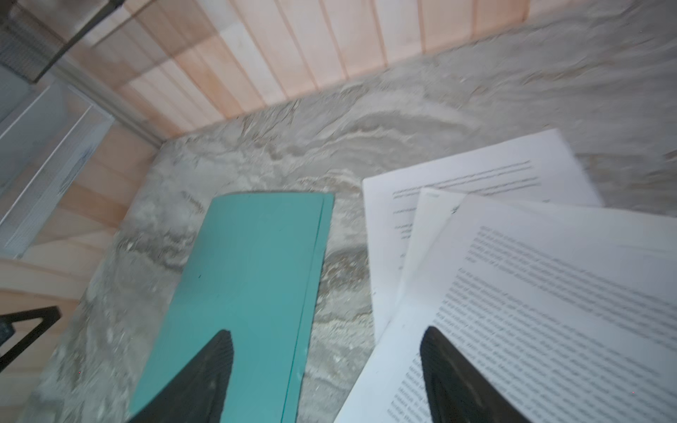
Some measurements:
If a scanner swept across the photo starting from its right edge, which would it reach first, the folder or the files?
the files
Which direction would be a mistaken instruction for sliding from the files over to the folder in this image, right or left?
right
If a sensor reports each object's distance from the lens in meters, which reading would be lower, the folder or the files?
the files
When painting this scene from back to front, would the files be painted before the folder?
no
